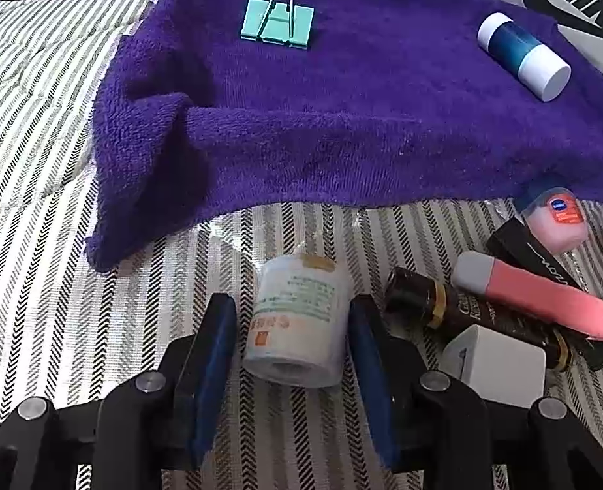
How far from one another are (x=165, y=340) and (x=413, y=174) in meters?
0.109

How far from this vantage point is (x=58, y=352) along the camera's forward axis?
4.30 inches

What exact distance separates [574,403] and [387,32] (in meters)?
0.255

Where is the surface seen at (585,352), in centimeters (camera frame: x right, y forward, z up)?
(11.7, 13.2, -4.7)

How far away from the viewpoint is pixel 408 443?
0.214 feet

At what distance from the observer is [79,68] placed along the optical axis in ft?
0.618

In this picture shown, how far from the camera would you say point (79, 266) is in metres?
0.126

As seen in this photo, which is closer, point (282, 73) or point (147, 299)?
point (147, 299)

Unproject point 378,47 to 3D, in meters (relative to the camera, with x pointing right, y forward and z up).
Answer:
(0.051, 0.235, 0.127)

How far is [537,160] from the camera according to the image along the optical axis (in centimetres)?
15.8

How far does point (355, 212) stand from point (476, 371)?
0.081 metres

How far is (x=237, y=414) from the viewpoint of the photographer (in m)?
0.110

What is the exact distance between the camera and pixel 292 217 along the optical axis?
15.3 cm

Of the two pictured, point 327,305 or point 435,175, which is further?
point 435,175

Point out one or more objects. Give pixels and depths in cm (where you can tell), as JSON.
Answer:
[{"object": "white bottle", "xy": [297, 325], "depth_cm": 9.8}, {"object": "purple towel", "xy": [363, 116]}]

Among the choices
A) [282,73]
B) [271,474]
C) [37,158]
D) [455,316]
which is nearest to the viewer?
[271,474]

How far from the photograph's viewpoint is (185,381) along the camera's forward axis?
3.12 inches
